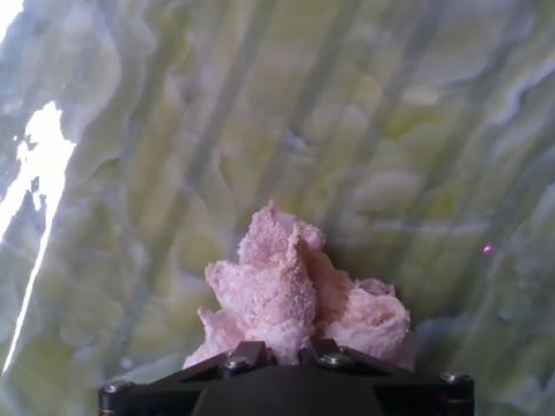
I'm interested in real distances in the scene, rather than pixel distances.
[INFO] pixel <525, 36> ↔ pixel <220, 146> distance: 16.7 centimeters
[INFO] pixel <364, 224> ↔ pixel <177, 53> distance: 14.0 centimeters
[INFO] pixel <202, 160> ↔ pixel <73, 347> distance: 13.6 centimeters
